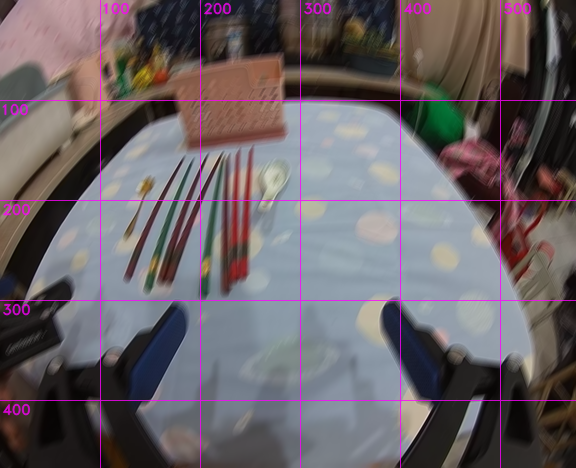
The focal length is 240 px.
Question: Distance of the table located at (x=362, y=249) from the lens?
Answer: Somewhere near 23.2 centimeters.

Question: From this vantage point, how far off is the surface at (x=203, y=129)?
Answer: 37.1 centimeters from the camera.

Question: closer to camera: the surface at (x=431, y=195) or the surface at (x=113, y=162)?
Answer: The surface at (x=431, y=195), by the look of it.

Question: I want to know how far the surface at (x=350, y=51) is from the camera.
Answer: Approximately 70.0 centimeters.

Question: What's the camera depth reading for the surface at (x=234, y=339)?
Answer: Close to 17.8 centimeters.

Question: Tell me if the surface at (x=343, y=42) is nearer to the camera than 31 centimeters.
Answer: No.

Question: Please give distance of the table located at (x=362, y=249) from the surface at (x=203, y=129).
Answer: That's roughly 32.7 centimeters.

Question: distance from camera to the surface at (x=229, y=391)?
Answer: Around 14.9 centimeters.

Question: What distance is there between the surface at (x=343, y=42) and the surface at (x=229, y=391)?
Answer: About 108.9 centimeters, straight-line.

